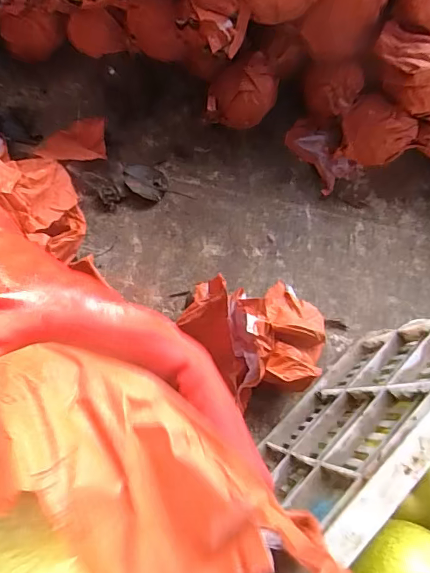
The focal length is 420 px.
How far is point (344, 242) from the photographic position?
23.49 inches

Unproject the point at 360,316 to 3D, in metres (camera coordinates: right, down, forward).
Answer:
(0.184, 0.037, 0.570)

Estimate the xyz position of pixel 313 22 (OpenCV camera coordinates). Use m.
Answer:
(0.120, -0.327, 0.525)

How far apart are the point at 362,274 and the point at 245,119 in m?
0.26

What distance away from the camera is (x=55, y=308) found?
14.2cm

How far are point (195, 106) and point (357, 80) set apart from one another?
0.731 ft

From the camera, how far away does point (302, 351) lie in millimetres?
536

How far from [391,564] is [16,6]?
2.314ft

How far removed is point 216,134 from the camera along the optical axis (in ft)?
2.04

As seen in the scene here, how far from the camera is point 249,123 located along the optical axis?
0.60 meters

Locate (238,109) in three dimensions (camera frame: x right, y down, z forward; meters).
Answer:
(0.030, -0.240, 0.571)

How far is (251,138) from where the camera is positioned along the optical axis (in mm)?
627

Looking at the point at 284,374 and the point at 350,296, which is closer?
the point at 284,374

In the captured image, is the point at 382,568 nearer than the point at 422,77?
Yes

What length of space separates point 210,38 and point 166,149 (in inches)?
6.34

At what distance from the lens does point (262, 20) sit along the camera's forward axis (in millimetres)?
532

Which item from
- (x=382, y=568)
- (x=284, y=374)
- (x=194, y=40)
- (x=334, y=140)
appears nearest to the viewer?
(x=382, y=568)

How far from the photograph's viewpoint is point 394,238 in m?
0.61

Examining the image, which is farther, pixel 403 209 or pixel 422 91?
pixel 403 209

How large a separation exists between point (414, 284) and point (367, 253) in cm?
7.2

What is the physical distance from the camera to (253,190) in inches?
23.71

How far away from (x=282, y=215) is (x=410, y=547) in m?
0.41

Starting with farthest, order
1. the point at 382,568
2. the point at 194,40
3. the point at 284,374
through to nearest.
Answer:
1. the point at 194,40
2. the point at 284,374
3. the point at 382,568
